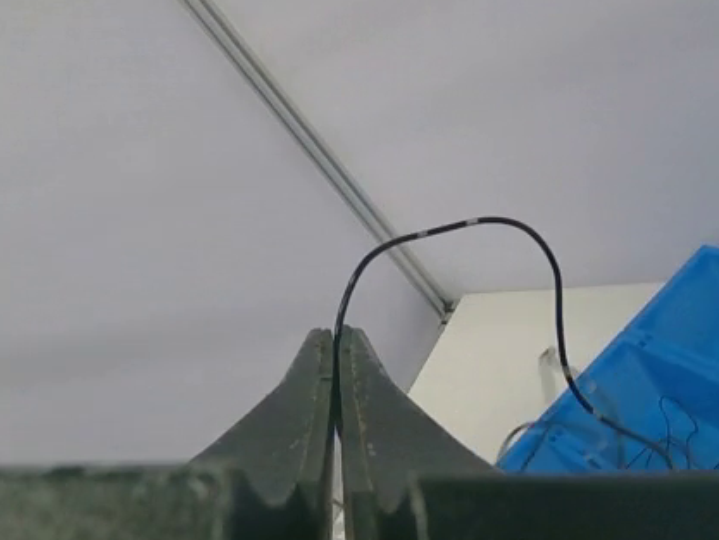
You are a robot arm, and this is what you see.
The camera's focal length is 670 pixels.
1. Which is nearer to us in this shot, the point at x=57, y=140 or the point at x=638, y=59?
point at x=638, y=59
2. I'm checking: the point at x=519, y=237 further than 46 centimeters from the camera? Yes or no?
yes
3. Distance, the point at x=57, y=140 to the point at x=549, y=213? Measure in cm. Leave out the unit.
69.8
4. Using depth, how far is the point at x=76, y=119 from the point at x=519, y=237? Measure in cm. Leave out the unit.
67.9
